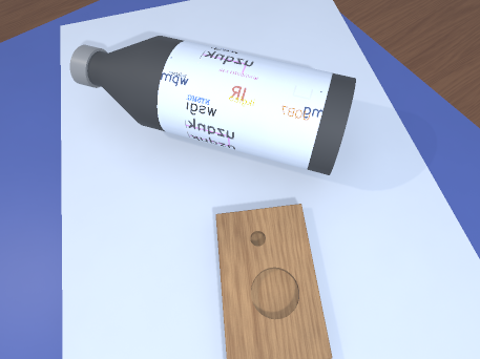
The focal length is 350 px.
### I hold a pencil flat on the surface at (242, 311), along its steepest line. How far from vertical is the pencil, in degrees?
90°.

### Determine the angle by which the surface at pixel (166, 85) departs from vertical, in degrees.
55°.

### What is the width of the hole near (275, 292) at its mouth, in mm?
29 mm.

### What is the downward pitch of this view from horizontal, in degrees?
66°.

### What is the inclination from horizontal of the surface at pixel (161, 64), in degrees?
13°.

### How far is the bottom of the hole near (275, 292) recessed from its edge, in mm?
5 mm.

